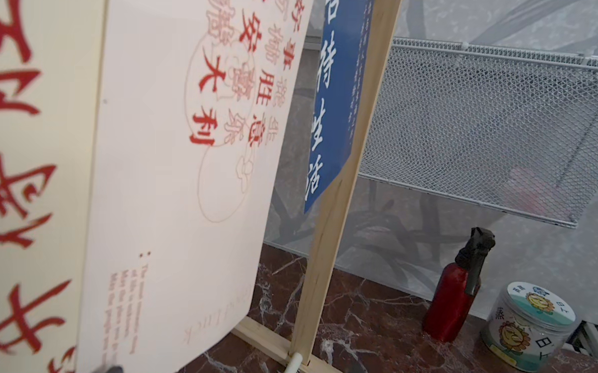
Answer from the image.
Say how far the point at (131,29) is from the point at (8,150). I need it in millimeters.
about 38 millimeters
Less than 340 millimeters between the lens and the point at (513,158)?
nope
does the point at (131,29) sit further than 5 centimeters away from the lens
yep
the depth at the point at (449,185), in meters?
about 0.532 meters
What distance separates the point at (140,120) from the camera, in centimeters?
about 8.4 centimeters
